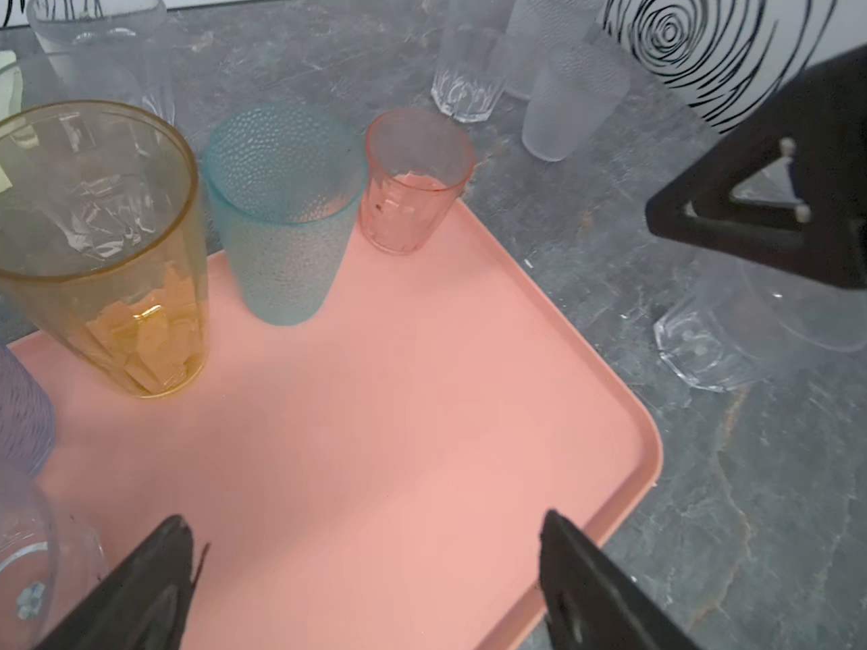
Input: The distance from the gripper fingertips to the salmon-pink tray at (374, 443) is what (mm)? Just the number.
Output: 186
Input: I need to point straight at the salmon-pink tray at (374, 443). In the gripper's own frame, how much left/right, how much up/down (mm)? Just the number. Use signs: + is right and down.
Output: [6, 120]
